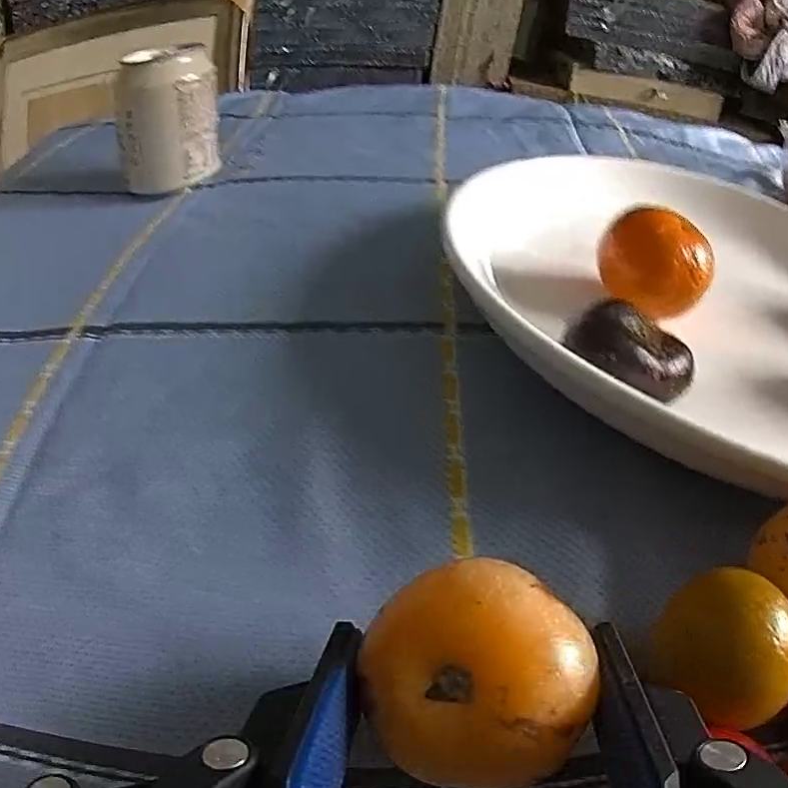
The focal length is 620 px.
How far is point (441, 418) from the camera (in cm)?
19.9
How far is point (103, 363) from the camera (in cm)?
20.0
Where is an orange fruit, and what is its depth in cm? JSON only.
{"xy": [479, 672], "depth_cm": 9.7}
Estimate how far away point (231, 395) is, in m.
0.196
